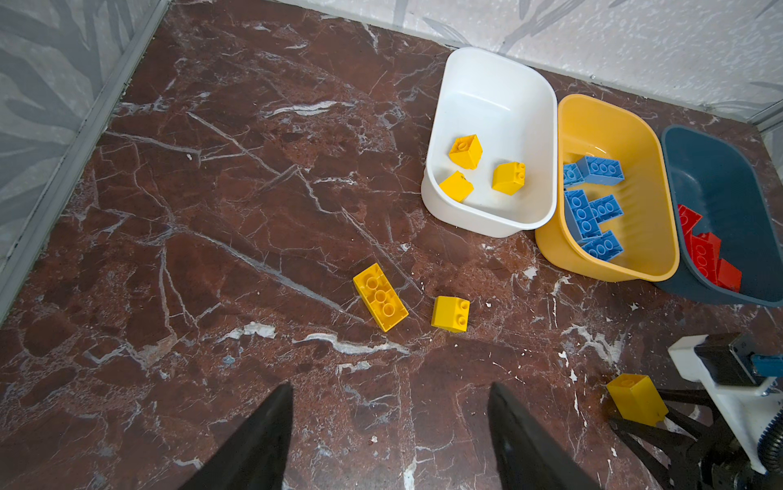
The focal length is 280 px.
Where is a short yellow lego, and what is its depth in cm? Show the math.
Pixel: (450, 315)
Opposite edges: (433, 311), (467, 316)
Apparent size = √((467 − 433)² + (316 − 311)²) = 34 px
Physical size ≈ 3.7 cm
Distance = focal length × physical size / apparent size = 280 × 3.7 / 34 = 30.5 cm
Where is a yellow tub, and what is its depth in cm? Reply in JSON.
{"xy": [599, 130], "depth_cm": 43.0}
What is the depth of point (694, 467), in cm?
23.0
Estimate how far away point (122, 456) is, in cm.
23.7
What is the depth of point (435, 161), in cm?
39.0
